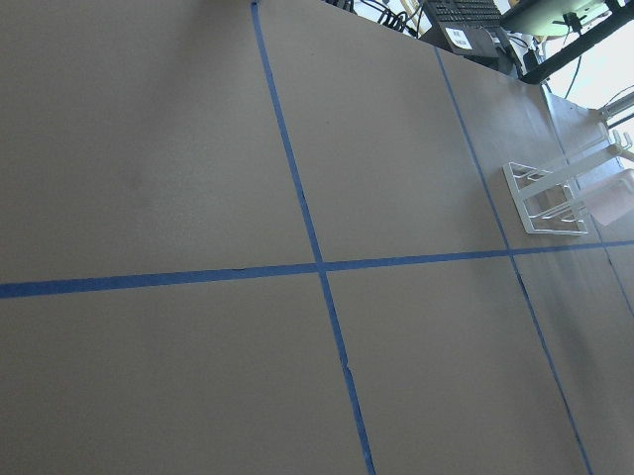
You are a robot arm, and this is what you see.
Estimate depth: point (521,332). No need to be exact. 67cm.
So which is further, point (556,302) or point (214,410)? Point (556,302).
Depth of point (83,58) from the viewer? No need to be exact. 40cm.
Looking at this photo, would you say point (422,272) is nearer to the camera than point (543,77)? Yes.
